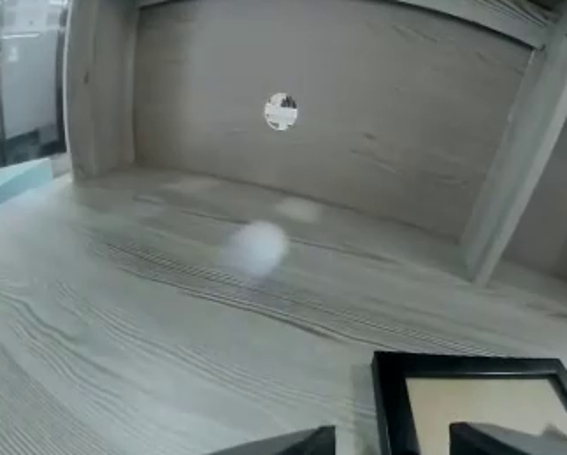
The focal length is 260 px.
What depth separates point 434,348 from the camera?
147mm

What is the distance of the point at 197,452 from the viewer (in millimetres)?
99

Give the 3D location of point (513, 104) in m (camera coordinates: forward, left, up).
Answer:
(0.245, -0.259, 0.175)

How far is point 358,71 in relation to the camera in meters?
0.33

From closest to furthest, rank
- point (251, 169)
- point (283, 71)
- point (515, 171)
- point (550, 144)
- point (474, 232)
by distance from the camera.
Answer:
point (550, 144)
point (515, 171)
point (474, 232)
point (283, 71)
point (251, 169)

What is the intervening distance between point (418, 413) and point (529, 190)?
0.21 meters

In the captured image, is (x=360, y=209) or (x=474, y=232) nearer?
(x=474, y=232)

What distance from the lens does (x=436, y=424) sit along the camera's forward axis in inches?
3.70

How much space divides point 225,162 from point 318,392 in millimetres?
402

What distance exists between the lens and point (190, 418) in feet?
0.38

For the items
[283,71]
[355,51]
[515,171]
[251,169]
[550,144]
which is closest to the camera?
[550,144]

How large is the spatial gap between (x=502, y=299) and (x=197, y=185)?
0.43 m

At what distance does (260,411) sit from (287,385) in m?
0.02

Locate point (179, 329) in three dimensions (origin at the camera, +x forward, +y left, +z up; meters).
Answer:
(0.171, 0.070, -0.061)

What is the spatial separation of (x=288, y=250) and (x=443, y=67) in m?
0.28

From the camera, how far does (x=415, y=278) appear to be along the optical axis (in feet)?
0.74

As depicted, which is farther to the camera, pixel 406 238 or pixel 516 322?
pixel 406 238

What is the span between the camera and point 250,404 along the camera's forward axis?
121 mm

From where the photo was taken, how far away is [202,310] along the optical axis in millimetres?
187

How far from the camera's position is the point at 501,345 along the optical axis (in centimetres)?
14.3

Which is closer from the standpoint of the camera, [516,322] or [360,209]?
[516,322]

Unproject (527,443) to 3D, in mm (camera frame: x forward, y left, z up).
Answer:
(32, -58, -54)

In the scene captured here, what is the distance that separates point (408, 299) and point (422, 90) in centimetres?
26.5
